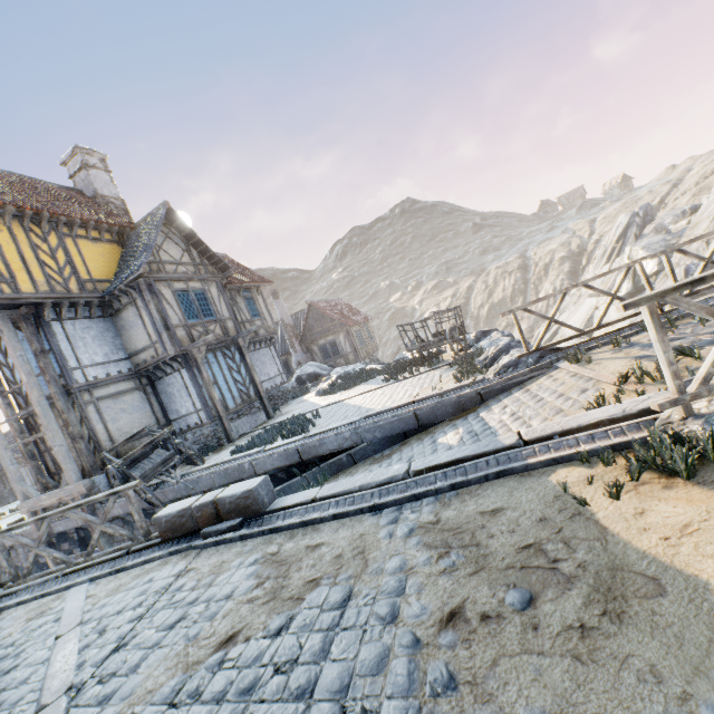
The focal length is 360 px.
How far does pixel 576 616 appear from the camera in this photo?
2117 mm

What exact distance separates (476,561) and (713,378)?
2957 mm

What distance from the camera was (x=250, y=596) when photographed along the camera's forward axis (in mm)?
3607

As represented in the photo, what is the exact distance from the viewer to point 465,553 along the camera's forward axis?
2.99 m

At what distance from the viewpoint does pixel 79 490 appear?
1122 cm

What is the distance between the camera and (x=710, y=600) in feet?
6.29

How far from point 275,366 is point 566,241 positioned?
54.4 meters

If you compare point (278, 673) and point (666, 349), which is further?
point (666, 349)

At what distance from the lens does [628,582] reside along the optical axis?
2.19 m

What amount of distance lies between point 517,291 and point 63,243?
52.6m

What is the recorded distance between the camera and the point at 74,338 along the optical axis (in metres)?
12.5

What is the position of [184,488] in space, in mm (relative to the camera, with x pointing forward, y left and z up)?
(10219, 4934, -3752)

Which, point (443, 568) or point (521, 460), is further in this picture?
point (521, 460)

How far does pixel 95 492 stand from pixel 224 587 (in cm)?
1035

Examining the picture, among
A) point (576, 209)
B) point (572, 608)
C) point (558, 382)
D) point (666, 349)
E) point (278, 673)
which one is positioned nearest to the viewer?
point (572, 608)

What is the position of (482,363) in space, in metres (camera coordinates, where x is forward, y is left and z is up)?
(9.48, -3.33, -0.16)

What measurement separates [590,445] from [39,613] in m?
7.79

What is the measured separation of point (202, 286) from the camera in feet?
51.4

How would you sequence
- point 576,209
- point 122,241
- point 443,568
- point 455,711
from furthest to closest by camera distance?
point 576,209 > point 122,241 > point 443,568 > point 455,711

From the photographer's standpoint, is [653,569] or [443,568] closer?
[653,569]

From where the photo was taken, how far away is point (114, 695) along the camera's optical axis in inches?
118

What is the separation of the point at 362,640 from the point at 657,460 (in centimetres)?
280

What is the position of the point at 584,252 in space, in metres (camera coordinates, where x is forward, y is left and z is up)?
(51.06, -32.47, 14.92)
